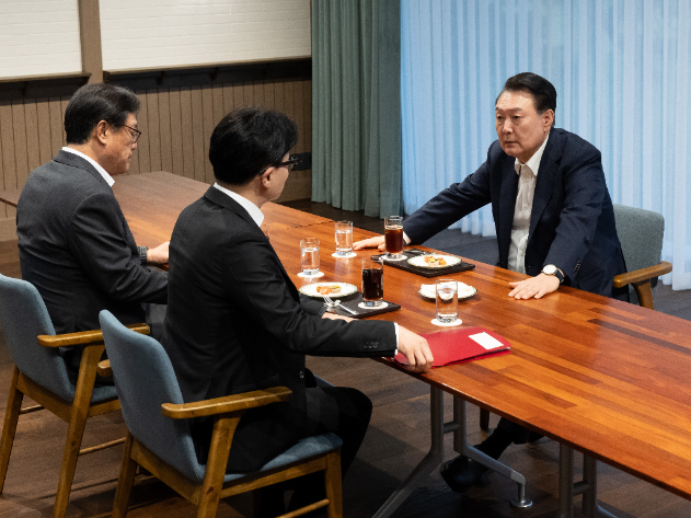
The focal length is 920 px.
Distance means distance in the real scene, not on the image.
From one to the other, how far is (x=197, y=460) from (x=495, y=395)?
2.57ft

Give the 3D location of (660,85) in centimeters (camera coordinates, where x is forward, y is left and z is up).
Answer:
(550, -189, 103)

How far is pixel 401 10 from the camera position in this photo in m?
7.39

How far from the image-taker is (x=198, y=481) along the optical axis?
7.72 feet

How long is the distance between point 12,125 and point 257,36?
220 centimetres

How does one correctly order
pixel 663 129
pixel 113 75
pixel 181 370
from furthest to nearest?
1. pixel 113 75
2. pixel 663 129
3. pixel 181 370

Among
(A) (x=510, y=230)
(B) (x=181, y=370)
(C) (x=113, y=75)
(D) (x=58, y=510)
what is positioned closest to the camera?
(B) (x=181, y=370)

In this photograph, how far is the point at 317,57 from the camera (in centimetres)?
804

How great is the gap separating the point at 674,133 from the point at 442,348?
3.64 meters

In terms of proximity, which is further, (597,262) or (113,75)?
(113,75)

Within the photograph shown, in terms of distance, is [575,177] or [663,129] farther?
[663,129]

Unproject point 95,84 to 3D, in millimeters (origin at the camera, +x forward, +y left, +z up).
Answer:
(3286, 886, 618)

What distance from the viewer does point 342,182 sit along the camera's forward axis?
8.04 metres

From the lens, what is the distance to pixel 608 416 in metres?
2.01

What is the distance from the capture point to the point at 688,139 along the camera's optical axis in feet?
17.7

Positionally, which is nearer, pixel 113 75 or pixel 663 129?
pixel 663 129

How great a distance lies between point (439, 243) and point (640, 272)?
349cm

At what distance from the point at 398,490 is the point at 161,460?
35.5 inches

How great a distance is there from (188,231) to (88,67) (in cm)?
521

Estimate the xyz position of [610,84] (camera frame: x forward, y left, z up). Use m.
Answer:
(5.80, -1.67, 1.10)

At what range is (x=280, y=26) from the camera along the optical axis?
8.01 m

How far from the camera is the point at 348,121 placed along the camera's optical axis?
25.7 ft

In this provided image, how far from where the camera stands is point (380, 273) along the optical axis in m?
2.76
